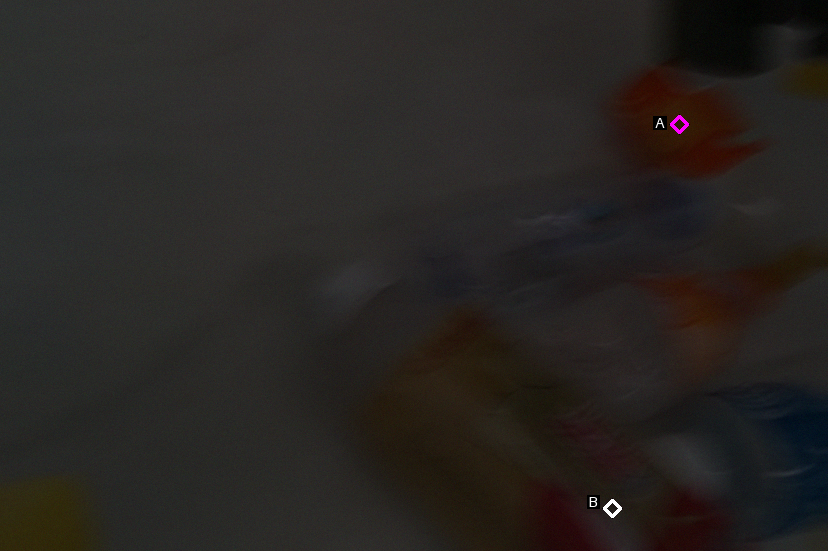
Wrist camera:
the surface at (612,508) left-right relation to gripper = Right
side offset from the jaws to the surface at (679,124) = Right by 5 inches
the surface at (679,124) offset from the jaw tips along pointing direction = 14 inches
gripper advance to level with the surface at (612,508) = 4 inches
